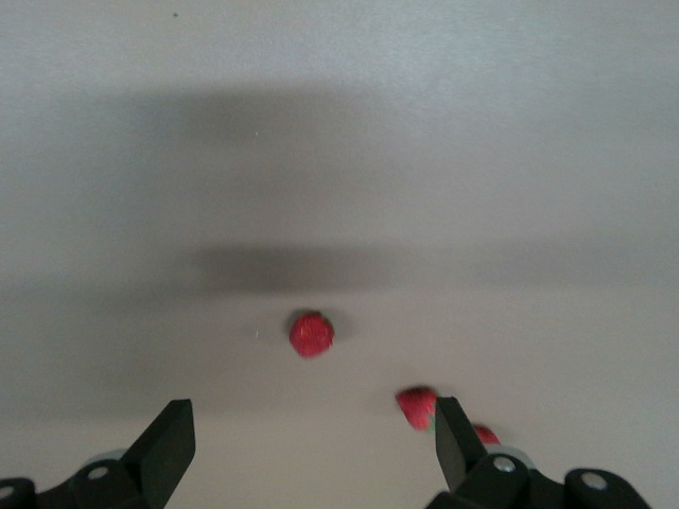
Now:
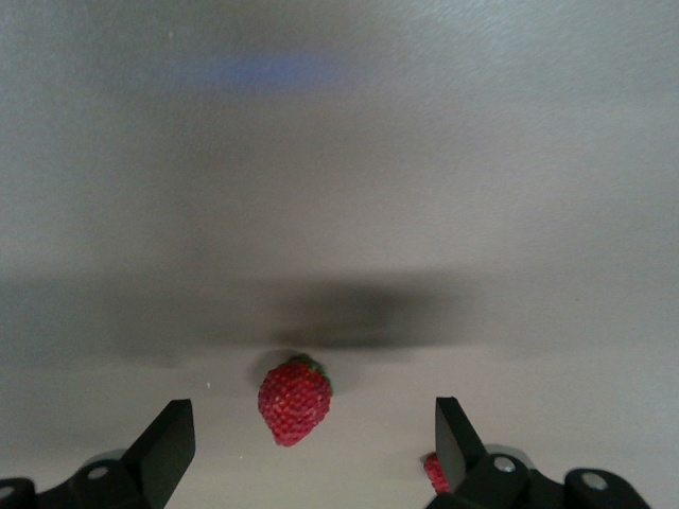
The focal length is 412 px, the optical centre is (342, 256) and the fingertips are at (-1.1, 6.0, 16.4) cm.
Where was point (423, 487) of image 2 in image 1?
[399, 422]
